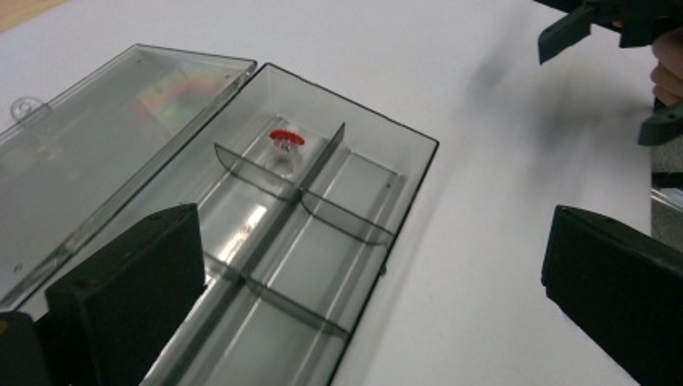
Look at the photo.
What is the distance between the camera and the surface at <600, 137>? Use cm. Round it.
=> approx. 30 cm
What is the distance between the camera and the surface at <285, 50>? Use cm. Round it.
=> approx. 31 cm
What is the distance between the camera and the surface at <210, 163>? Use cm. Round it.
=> approx. 22 cm
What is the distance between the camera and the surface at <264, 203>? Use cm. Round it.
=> approx. 22 cm
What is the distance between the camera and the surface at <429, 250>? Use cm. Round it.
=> approx. 23 cm
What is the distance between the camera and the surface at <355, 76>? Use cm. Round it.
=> approx. 30 cm
